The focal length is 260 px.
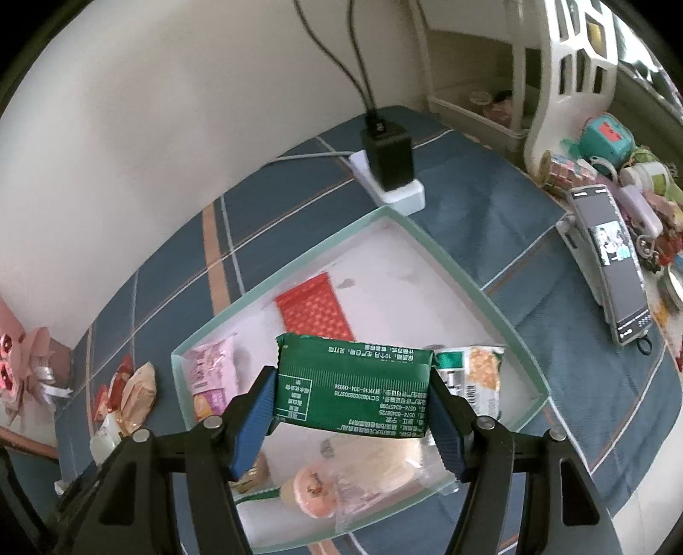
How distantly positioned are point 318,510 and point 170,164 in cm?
49.6

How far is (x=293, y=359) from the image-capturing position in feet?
0.35

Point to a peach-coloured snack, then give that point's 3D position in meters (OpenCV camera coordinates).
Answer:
[316, 491], at (-0.021, 0.143, 0.157)

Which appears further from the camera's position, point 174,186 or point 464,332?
point 174,186

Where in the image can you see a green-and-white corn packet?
(474, 376)

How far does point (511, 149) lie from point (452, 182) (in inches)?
7.02

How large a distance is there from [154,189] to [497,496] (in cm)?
52.3

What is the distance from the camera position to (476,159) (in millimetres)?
287

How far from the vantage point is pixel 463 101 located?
400mm

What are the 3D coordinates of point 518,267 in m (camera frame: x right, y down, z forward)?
(0.168, -0.031, 0.214)

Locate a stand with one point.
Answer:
(585, 258)

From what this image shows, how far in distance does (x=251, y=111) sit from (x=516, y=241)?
42.2cm

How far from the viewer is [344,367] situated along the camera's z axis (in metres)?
0.10

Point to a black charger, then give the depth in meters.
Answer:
[389, 167], 0.229 meters

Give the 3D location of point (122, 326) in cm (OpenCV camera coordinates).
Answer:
(-40.8, 4.9, 35.1)

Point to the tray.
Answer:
(491, 299)

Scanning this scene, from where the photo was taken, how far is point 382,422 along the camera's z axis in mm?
96

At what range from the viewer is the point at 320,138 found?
0.40 m

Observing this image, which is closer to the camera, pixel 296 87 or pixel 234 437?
pixel 234 437

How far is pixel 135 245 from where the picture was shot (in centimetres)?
37.6

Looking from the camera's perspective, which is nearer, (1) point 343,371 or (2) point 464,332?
(1) point 343,371

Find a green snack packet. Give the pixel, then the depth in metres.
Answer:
[352,387], 0.100 metres

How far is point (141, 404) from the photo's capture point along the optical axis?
235 millimetres
